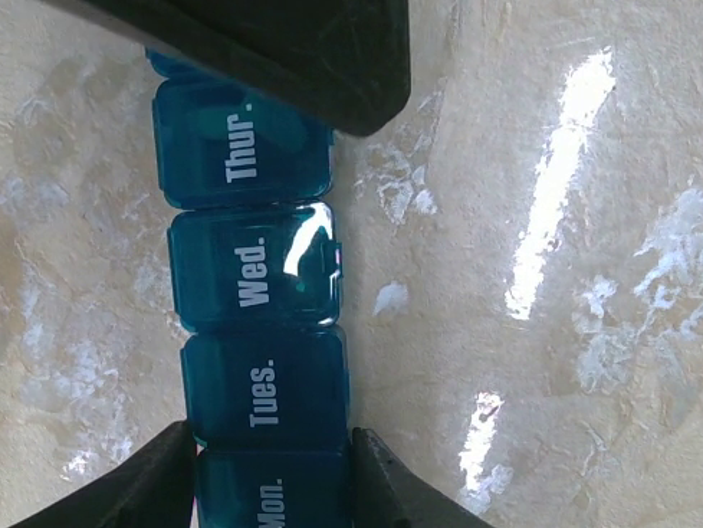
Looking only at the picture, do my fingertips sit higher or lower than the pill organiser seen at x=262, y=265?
The fingertips are lower in the picture.
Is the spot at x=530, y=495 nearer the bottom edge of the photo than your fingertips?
Yes.
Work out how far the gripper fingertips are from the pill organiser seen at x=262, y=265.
It measures 4.8 cm.
